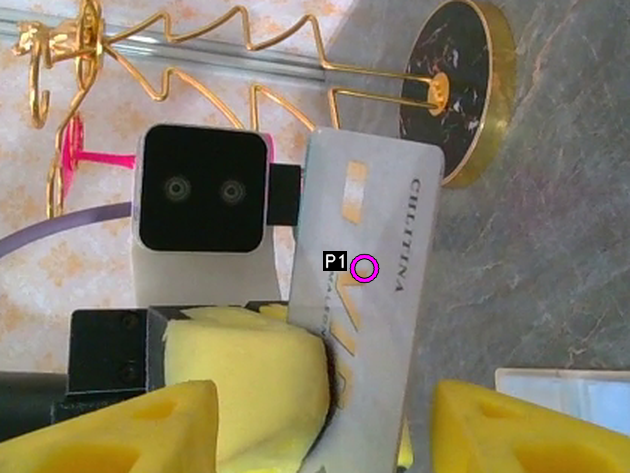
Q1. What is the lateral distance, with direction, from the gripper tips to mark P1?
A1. 0.3 inches to the right

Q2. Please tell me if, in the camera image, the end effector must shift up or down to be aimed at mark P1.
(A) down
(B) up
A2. (B)

